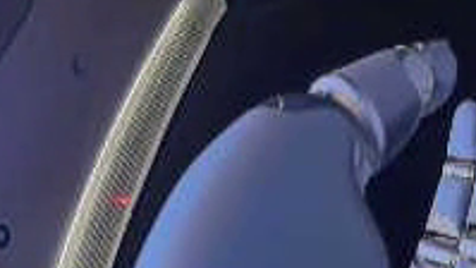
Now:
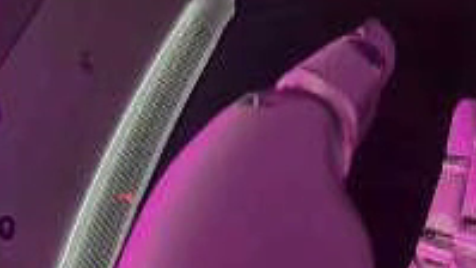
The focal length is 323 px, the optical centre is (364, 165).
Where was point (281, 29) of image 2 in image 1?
[271, 23]
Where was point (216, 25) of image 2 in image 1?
[207, 23]
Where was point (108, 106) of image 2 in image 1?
[100, 109]
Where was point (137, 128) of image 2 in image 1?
[130, 129]
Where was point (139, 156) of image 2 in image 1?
[134, 156]
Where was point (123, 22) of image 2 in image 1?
[113, 24]
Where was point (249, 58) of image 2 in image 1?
[240, 54]
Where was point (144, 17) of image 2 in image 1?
[134, 18]
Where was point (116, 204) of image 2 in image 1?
[111, 207]
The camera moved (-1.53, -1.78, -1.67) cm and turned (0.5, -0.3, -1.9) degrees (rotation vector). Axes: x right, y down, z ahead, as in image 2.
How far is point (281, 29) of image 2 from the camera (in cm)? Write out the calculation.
Match in image 1: (271, 23)
Lens distortion: too large to triangulate
Depth ≈ 131.2 cm
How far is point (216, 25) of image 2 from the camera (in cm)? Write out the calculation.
Match in image 1: (207, 23)
Lens distortion: too large to triangulate
Depth ≈ 160.6 cm
